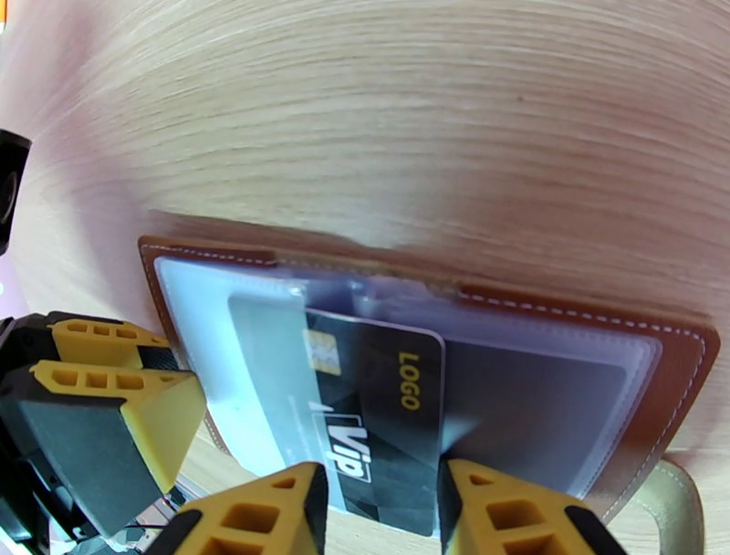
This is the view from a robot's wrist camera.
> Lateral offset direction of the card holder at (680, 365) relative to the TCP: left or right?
Right.
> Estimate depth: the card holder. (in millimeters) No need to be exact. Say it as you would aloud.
Fifty-eight millimetres.
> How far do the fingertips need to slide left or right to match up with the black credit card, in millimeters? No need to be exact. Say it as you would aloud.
Left one millimetre.
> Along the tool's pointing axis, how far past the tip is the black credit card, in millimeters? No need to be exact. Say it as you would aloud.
Seven millimetres.
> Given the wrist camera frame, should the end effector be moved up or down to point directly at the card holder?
Up.
